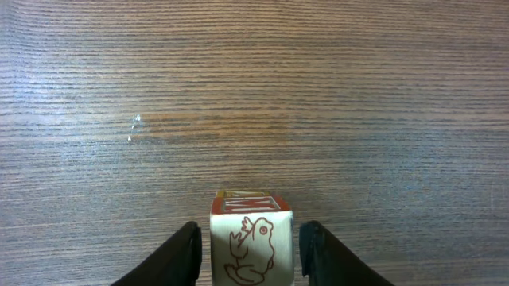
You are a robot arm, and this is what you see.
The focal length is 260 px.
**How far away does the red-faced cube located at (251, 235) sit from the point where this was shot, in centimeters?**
Approximately 9.0 centimetres.

